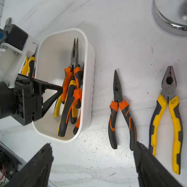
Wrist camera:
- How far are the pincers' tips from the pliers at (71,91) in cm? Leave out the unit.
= 19.5
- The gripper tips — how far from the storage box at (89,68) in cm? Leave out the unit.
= 18.8
